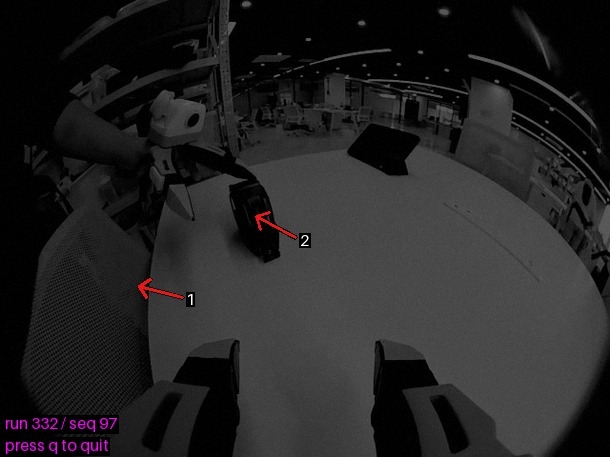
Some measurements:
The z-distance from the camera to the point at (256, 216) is 0.25 meters.
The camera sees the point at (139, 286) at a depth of 0.22 meters.
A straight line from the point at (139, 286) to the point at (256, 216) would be 0.22 meters long.
